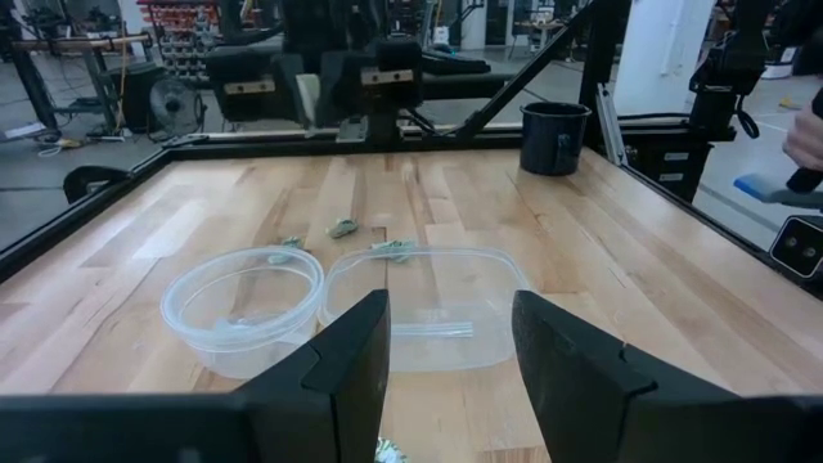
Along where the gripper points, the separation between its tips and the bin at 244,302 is 26 cm.
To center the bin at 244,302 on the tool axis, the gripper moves 18 cm left and 14 cm down.
